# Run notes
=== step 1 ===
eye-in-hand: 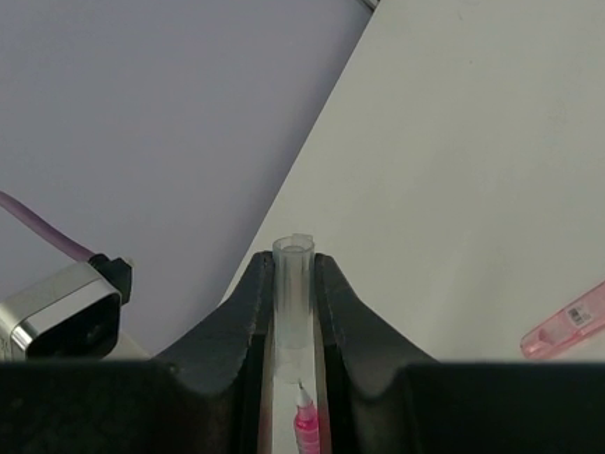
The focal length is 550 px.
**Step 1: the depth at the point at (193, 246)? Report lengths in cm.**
Roughly 78.4 centimetres.

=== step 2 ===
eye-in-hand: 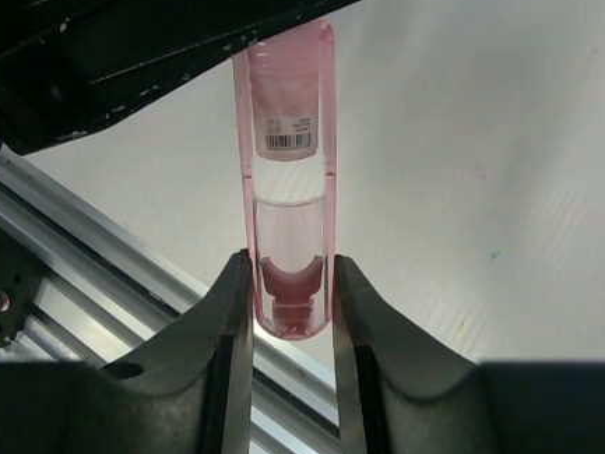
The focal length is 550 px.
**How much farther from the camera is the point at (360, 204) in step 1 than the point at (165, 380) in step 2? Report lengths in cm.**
58.7 centimetres.

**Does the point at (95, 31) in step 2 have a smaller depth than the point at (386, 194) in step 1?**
Yep.

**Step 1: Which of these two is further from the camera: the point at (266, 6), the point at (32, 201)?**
The point at (266, 6).

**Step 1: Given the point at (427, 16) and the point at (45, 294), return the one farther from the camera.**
The point at (427, 16).

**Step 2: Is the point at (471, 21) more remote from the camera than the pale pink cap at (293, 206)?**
Yep.

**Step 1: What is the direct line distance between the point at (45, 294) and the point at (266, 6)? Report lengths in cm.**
Roughly 68.6 centimetres.

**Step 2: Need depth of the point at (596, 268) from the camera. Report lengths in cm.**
Roughly 24.3 centimetres.

